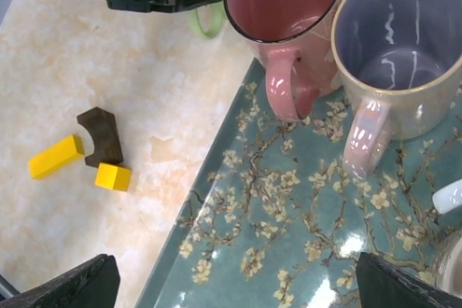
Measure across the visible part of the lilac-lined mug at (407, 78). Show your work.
Real size ≈ 7.0 cm
Endpoints: (342, 78), (460, 78)
Size in pixels = 460 - 342 = 118 px
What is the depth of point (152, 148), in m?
0.445
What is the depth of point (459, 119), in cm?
33.5
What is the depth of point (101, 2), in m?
0.489
